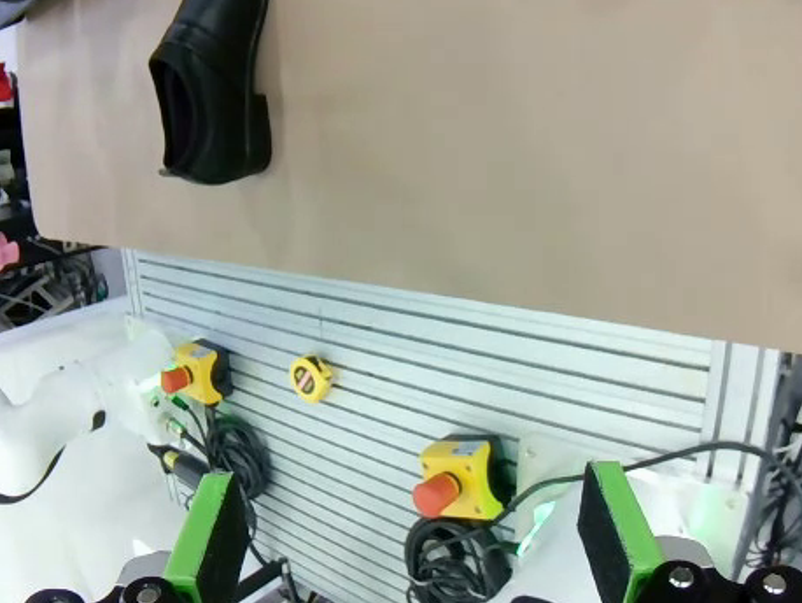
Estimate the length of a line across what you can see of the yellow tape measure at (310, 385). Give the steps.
Actual span ≈ 6.1 cm
Opposite edges: (310, 356), (310, 402)
Apparent span = 402 - 356 = 46 px
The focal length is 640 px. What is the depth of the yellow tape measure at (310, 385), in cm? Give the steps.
Depth = focal length · actual span / apparent span = 640 · 6.1 / 46 = 84.9 cm
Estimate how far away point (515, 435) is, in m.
0.660
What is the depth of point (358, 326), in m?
0.771
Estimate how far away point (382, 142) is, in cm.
50.0
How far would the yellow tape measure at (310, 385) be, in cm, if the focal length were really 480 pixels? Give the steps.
Depth = focal length · actual span / apparent span = 480 · 6.1 / 46 = 63.7 cm
